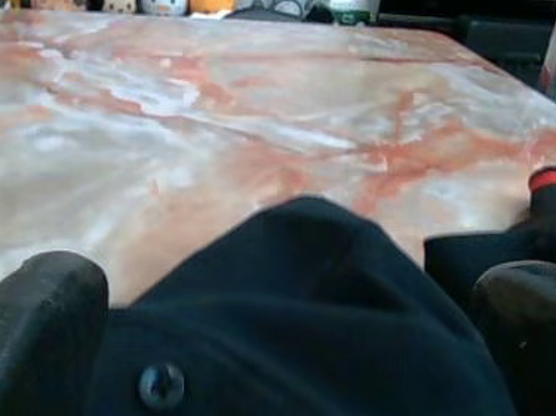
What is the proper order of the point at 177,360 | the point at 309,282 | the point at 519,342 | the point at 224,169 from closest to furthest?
the point at 519,342, the point at 177,360, the point at 309,282, the point at 224,169

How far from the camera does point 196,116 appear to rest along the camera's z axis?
45.6 centimetres

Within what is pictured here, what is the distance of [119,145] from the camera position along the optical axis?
1.303 feet

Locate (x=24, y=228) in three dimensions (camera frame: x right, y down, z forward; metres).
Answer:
(-0.129, 0.011, 0.300)

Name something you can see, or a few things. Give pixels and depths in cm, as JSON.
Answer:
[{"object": "black buttoned collar", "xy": [269, 381], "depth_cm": 13.0}]

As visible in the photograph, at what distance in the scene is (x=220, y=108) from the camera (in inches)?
18.77

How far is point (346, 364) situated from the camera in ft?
0.478

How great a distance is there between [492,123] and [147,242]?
34.0cm

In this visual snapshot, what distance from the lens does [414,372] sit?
5.63 inches

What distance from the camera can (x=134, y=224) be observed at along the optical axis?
31.5 centimetres

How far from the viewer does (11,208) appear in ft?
1.039

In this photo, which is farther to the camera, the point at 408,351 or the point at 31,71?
the point at 31,71

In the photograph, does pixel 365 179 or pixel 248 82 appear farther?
pixel 248 82

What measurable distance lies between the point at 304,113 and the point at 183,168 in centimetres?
14.4

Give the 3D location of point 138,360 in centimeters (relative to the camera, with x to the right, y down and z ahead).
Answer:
(-3.0, 3.3, 12.6)

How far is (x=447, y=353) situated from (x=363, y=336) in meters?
0.020

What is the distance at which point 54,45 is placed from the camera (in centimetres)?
58.3

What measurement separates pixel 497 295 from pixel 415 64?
605 millimetres
